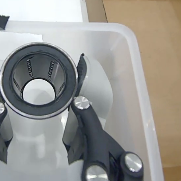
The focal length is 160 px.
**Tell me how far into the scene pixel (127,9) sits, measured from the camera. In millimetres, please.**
286 millimetres from the camera.

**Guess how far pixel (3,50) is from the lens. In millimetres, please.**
Maybe 153 millimetres.

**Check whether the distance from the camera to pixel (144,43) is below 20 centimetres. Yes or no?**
no

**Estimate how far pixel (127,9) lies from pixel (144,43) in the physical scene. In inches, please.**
Close to 2.8 inches.

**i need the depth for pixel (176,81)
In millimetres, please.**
Maybe 263 millimetres.

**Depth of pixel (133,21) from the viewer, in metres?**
That's 0.281 metres.

